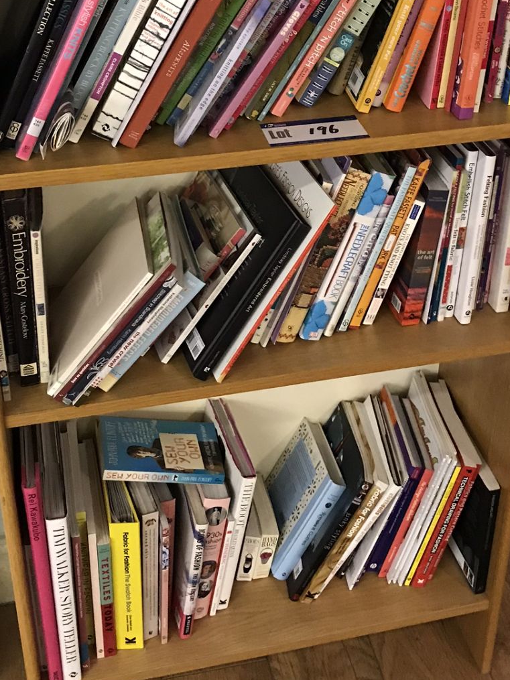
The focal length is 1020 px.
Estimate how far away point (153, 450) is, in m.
1.631
